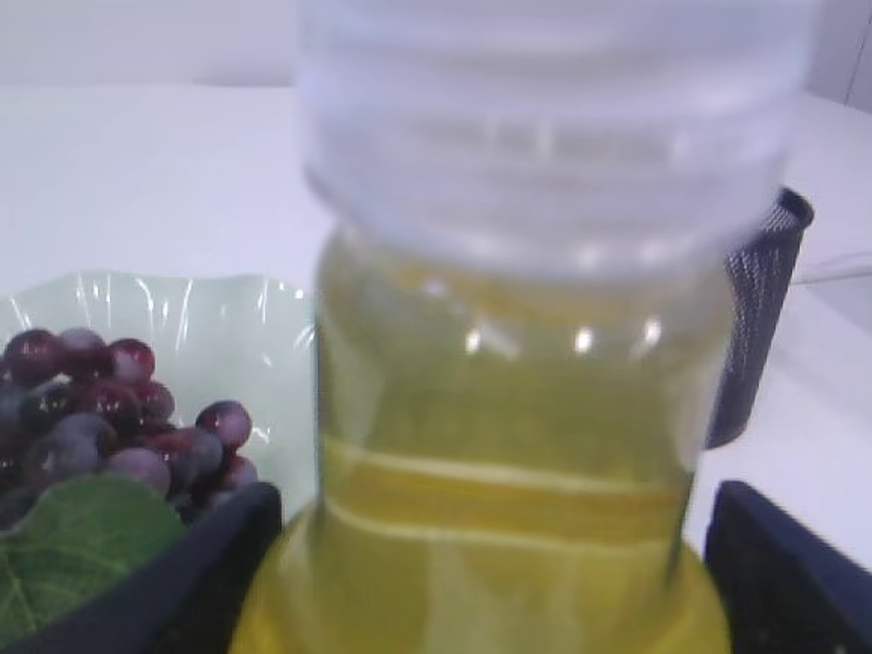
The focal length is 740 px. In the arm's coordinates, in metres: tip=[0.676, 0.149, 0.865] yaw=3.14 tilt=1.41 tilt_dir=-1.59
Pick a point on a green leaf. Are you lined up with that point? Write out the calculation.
Green leaf: pixel (68, 552)
Where the gripper would land, going straight down: below the picture
Error right in the picture ≈ -0.098 m
Error up in the picture ≈ 0.041 m
Picture right, in the arm's axes = (cos(yaw), sin(yaw)) = (cos(3.14), sin(3.14)) = (-1.000, 0.002)
Picture up, in the arm's axes = (-sin(yaw), cos(yaw)) = (-0.002, -1.000)
Move = error right × picture right + error up × picture up = -0.098 × (-1.000, 0.002) + 0.041 × (-0.002, -1.000) = (0.098, -0.041) m
Target = tip + move = (0.676, 0.149) + (0.098, -0.041) = (0.774, 0.108) m
Distance to move = √(0.098² + (-0.041)²) = 0.106 m
Lined up (within 0.02 m)? 0.106 ≥ 0.02, so no
